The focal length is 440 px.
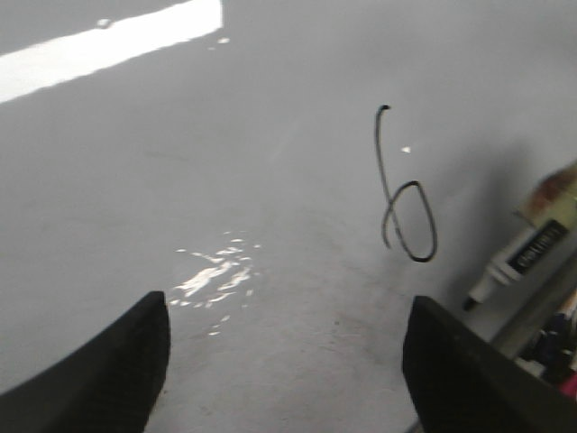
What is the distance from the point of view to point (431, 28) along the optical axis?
0.999 ft

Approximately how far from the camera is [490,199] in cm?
30.2

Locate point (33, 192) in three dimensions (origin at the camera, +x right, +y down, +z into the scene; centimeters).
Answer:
(-11.0, -0.3, 19.4)

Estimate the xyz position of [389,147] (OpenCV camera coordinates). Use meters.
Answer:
(0.062, -0.032, 0.277)

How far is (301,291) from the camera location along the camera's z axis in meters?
0.232

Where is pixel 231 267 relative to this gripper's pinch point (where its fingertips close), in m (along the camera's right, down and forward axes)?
(-0.029, 0.001, 0.105)

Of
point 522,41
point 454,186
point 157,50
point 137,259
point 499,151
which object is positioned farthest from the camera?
point 522,41

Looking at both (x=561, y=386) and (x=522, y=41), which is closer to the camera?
(x=561, y=386)

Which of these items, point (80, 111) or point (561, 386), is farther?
point (561, 386)

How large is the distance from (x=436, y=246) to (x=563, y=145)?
6.18 inches

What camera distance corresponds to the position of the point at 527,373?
80 mm

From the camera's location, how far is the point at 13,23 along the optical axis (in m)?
0.201

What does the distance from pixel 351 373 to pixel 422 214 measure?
105 mm

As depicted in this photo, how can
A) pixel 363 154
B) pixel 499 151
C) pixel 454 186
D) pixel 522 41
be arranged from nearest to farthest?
1. pixel 363 154
2. pixel 454 186
3. pixel 499 151
4. pixel 522 41

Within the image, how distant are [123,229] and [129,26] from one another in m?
0.103

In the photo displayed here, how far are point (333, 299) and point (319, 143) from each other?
88mm

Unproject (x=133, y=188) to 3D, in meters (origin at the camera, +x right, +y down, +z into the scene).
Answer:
(-0.073, -0.005, 0.211)

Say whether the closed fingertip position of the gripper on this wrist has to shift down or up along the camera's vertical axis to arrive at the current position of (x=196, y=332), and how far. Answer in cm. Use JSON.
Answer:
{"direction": "down", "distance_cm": 3.0}

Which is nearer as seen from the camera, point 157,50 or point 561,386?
point 157,50

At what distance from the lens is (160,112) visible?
224 millimetres

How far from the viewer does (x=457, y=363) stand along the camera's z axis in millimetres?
87

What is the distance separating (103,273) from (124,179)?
1.75 inches

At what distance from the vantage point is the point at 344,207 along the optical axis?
25.6 centimetres

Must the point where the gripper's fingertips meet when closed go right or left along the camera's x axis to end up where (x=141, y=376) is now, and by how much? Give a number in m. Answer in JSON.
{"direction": "left", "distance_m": 0.030}

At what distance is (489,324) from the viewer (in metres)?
0.284

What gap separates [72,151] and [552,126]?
334mm

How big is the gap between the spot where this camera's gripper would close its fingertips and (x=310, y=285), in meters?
0.120
